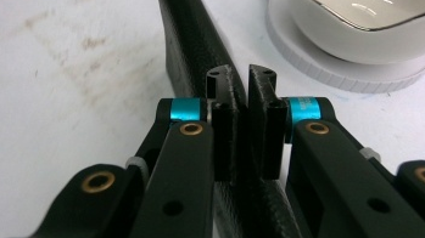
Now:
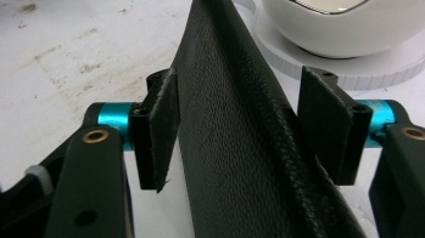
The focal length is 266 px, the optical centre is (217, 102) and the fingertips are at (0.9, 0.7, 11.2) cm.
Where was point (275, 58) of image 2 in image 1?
[291, 53]
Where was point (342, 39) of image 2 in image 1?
[362, 49]
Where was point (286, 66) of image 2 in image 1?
[300, 61]
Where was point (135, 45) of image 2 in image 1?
[142, 19]
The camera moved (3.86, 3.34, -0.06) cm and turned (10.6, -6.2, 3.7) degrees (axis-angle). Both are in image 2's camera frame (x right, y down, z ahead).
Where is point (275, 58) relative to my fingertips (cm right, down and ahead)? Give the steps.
Match in image 1: (291, 53)
Lens distortion: small
With the camera's turn undone = (291, 53) rotated by (-10.6, 6.2, -3.7) degrees = (320, 96)
Disparity in x = 320 - 275 = 45 px
Pixels from centre = 320 - 217 = 103 px
Depth = (focal length * move right - pixels from centre * move ahead) / disparity = (266 * 3.86 - 103 * (-0.06)) / 45 = (1026.76 - (-6.18)) / 45 = 1032.94 / 45 = 23.0 cm
Right of the camera = (x - centre x) * depth / focal length = (275 - 217) * 23.0 / 266 = 5.0 cm
Down from the camera = (y - centre y) * depth / focal length = (58 - 102) * 23.0 / 266 = -3.8 cm
From the fingertips = (right, down, depth) - fingertips = (5.0, -3.8, 23.0) - (0.9, 0.7, 11.2) = (4.1, -4.5, 11.8) cm
Is that point where the fingertips would close? no
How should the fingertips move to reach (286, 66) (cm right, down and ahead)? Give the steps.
Match in image 1: (300, 61)
Lens distortion: small
With the camera's turn undone = (300, 61) rotated by (-10.6, 6.2, -3.7) degrees = (330, 104)
Disparity in x = 330 - 286 = 44 px
Pixels from centre = 330 - 217 = 113 px
Depth = (focal length * move right - pixels from centre * move ahead) / disparity = (266 * 3.86 - 113 * (-0.06)) / 44 = (1026.76 - (-6.78)) / 44 = 1033.54 / 44 = 23.5 cm
Right of the camera = (x - centre x) * depth / focal length = (286 - 217) * 23.5 / 266 = 6.1 cm
Down from the camera = (y - centre y) * depth / focal length = (66 - 102) * 23.5 / 266 = -3.2 cm
From the fingertips = (right, down, depth) - fingertips = (6.1, -3.2, 23.5) - (0.9, 0.7, 11.2) = (5.2, -3.9, 12.3) cm
Is that point where the fingertips would close? no
